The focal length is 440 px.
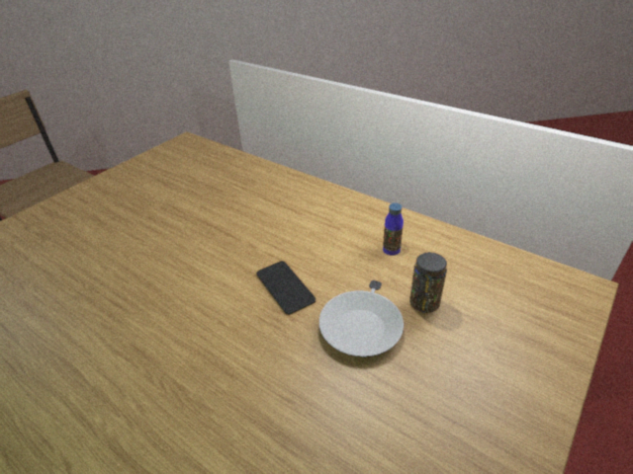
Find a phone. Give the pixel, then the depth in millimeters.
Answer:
(286,287), 980 millimeters

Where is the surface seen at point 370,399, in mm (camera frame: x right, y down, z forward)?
(94, 285, 771)

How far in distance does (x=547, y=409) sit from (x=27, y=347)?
38.80 inches

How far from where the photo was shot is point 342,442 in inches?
28.07

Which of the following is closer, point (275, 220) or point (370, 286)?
point (370, 286)

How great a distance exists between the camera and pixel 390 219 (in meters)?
1.006

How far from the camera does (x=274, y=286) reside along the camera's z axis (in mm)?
984

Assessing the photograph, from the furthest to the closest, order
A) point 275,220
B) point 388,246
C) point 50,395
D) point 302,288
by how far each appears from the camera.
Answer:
point 275,220 > point 388,246 > point 302,288 > point 50,395

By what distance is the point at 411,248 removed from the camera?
42.60 inches

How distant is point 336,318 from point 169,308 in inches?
14.30

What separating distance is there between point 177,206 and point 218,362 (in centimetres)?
57.1

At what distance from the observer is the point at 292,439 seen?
0.720 m

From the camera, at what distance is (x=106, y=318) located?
0.939m

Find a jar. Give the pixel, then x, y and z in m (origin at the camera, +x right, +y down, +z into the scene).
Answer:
(427, 281), at (0.217, 0.088, 0.858)

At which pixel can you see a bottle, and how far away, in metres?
(393, 230), 1.015 metres

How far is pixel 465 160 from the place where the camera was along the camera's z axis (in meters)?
1.331

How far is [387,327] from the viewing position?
0.885m

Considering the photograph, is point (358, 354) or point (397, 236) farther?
point (397, 236)

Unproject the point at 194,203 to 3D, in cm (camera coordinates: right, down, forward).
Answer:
(-35.2, -9.5, 126.9)

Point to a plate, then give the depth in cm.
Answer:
(361, 323), 89.9 cm

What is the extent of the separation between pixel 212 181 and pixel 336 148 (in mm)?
493
